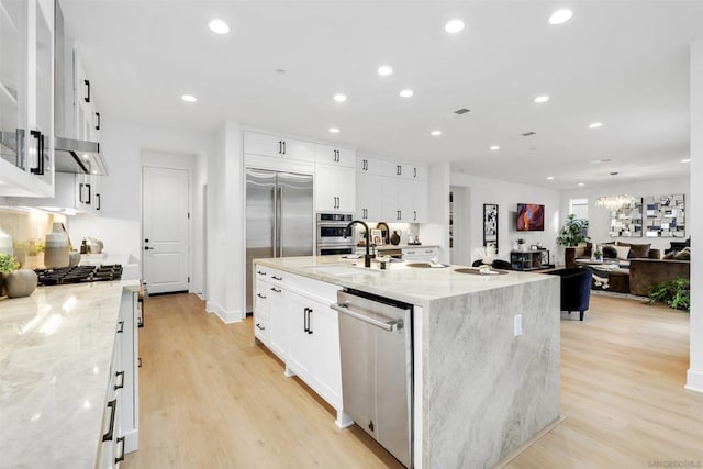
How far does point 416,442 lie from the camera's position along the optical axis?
156cm

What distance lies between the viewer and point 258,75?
3158 mm

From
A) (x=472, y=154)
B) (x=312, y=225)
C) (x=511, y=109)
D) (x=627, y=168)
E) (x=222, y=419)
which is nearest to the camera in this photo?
(x=222, y=419)

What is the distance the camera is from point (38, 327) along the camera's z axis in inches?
45.1

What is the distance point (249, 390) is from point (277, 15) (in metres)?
2.70

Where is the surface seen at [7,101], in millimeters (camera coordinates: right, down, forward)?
(-1090, -421, 1075)

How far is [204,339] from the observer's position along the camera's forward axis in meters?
3.75

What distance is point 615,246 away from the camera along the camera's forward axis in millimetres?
9000

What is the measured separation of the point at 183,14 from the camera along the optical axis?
7.51ft

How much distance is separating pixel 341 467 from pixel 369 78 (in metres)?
3.07

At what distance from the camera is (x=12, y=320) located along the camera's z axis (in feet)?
4.02

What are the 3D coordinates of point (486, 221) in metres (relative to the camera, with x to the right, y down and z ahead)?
(3.65, -0.36, 9.22)

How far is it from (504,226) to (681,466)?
8.56 metres

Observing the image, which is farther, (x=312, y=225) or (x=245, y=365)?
(x=312, y=225)

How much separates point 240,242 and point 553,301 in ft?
12.2

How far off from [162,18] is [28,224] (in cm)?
171

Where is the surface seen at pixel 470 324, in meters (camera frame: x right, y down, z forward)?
(0.57, 0.43, 1.64)

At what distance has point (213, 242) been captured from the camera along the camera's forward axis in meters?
5.00

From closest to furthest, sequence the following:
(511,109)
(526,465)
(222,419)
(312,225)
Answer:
(526,465) < (222,419) < (511,109) < (312,225)

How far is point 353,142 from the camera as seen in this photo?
5488mm

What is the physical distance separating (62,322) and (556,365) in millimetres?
2537

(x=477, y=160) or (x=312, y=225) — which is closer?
(x=312, y=225)
